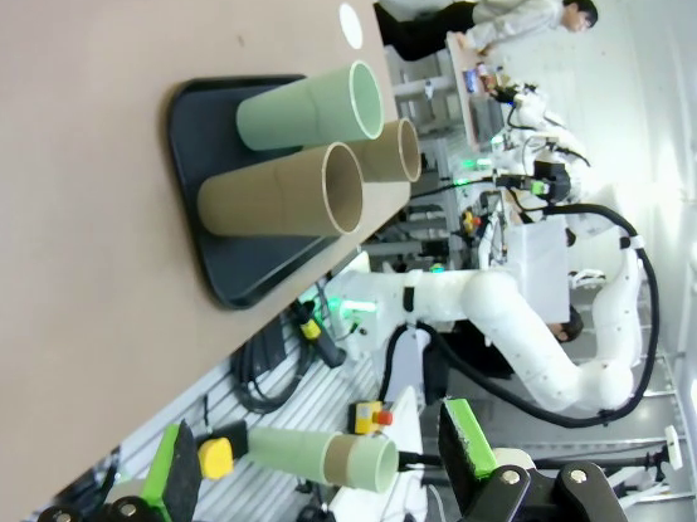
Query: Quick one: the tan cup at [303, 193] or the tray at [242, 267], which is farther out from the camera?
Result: The tray.
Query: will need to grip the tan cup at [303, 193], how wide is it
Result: Approximately 70 millimeters.
